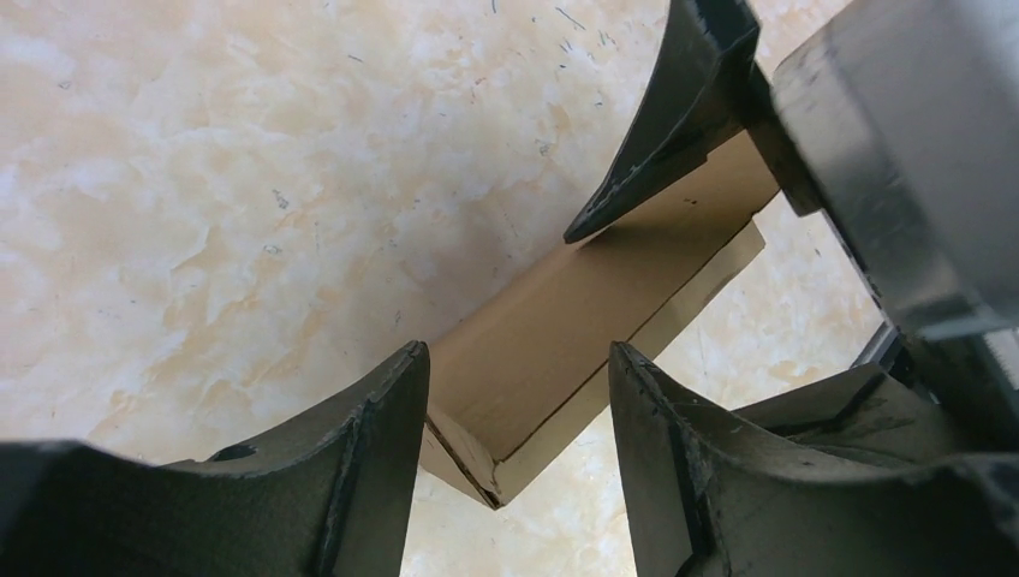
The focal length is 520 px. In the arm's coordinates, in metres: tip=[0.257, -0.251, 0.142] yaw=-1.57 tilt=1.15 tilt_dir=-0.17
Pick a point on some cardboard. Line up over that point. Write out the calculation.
Cardboard: pixel (624, 287)
Where the gripper would land: (488, 365)
Error right in the image ≈ 0.047 m
Error up in the image ≈ 0.028 m
Image right, in the arm's axes = (cos(yaw), sin(yaw)) = (cos(-1.57), sin(-1.57)) = (0.001, -1.000)
Image up, in the arm's axes = (-sin(yaw), cos(yaw)) = (1.000, 0.001)
Move = error right × image right + error up × image up = 0.047 × (0.001, -1.000) + 0.028 × (1.000, 0.001) = (0.028, -0.047) m
New position = tip + move = (0.257, -0.251) + (0.028, -0.047) = (0.285, -0.298) m
Length of the move = √(0.028² + (-0.047)²) = 0.055 m
Already lined up (within 0.02 m)? 0.055 ≥ 0.02, so no
